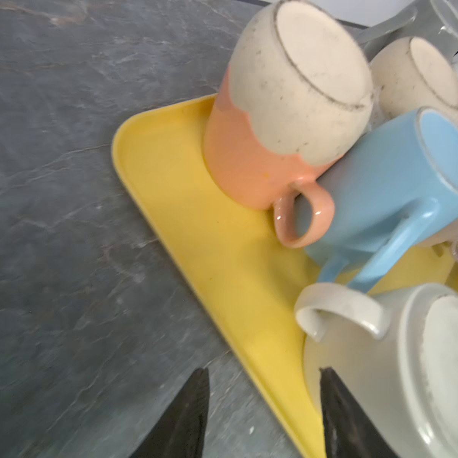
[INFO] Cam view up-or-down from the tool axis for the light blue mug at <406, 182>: up
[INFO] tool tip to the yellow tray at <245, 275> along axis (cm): 8.5
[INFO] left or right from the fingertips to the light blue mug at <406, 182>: right
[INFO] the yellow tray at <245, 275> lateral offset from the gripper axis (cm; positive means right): -1.1
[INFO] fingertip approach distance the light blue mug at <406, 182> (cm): 7.0
